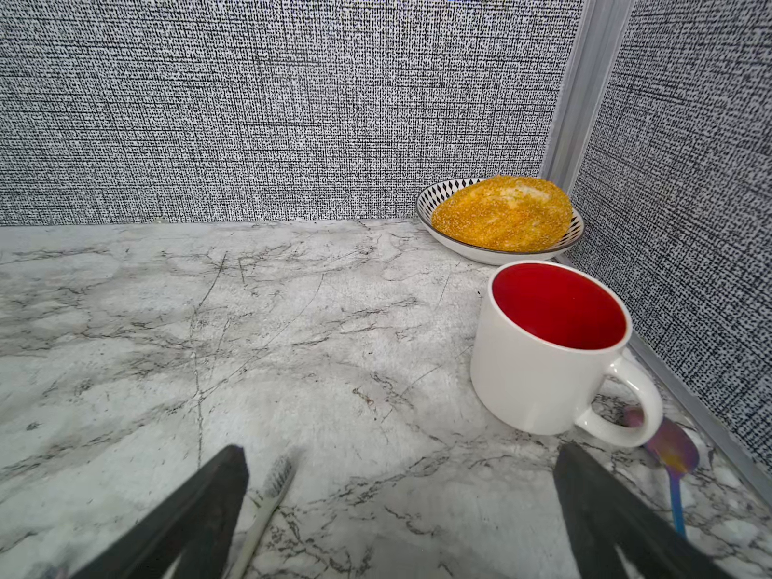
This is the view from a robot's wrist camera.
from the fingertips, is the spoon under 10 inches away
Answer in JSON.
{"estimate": true}
